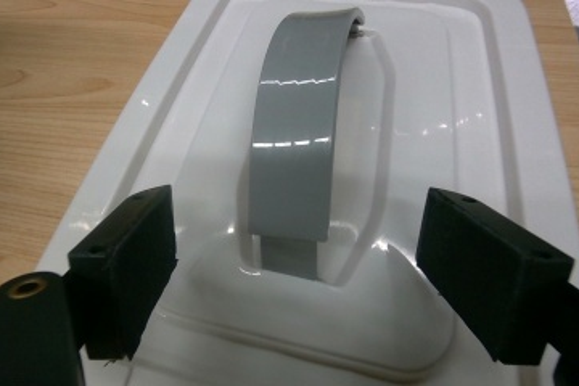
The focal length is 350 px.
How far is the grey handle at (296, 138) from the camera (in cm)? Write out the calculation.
Actual size ≈ 2.4 cm
Edge pixels: (254, 131), (333, 144)
Size in pixels = √((333 - 254)² + (144 - 131)²) = 80 px
Depth = focal length × actual size / size in pixels = 350 × 2.4 / 80 = 10.5 cm
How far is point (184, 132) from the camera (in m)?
0.16
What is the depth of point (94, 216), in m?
0.13
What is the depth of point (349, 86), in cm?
16.4
